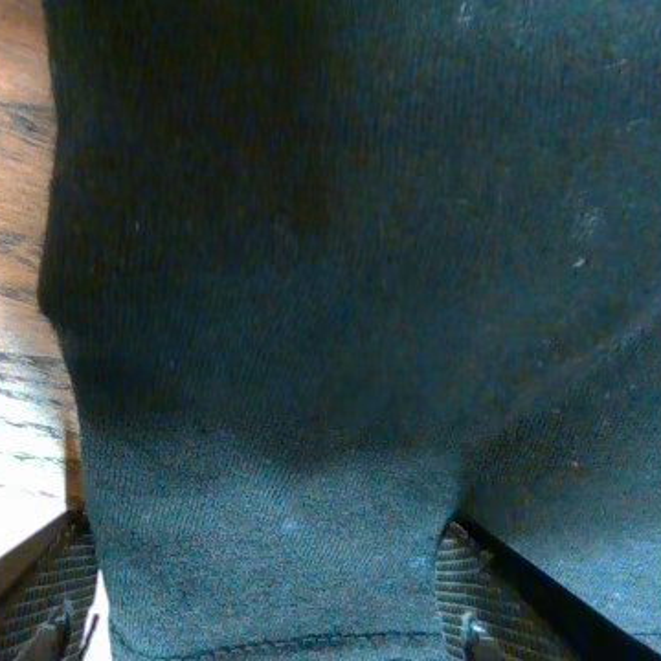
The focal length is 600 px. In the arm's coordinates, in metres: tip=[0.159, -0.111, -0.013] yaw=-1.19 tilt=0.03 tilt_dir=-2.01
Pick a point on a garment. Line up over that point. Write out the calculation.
Garment: at (447, 281)
Going straight down, the gripper lands at: (267, 542)
Error right in the picture ~ 0.022 m
Error up in the picture ~ 0.046 m
Picture right, in the arm's axes = (cos(yaw), sin(yaw)) = (cos(-1.19), sin(-1.19)) = (0.372, -0.928)
Picture up, in the arm's axes = (-sin(yaw), cos(yaw)) = (0.928, 0.372)
Move = error right * picture right + error up * picture up = 0.022 * (0.372, -0.928) + 0.046 * (0.928, 0.372) = (0.051, -0.003) m
Target = tip + move = (0.159, -0.111) + (0.051, -0.003) = (0.210, -0.114) m
Distance to move = sqrt(0.051**2 + (-0.003)**2) = 0.051 m
Lined up before moving (within 0.02 m)? 0.051 >= 0.02, so no
